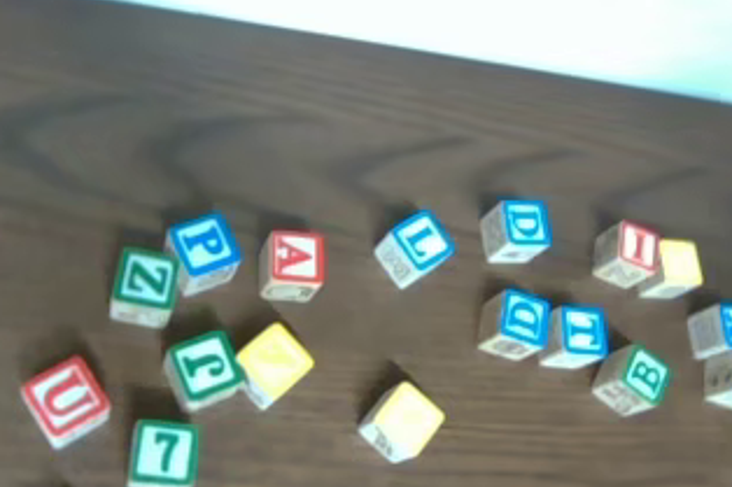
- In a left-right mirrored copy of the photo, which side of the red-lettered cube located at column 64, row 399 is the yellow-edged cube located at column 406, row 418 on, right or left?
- Left
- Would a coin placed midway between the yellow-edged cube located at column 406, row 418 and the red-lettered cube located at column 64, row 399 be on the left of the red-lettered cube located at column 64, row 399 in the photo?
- No
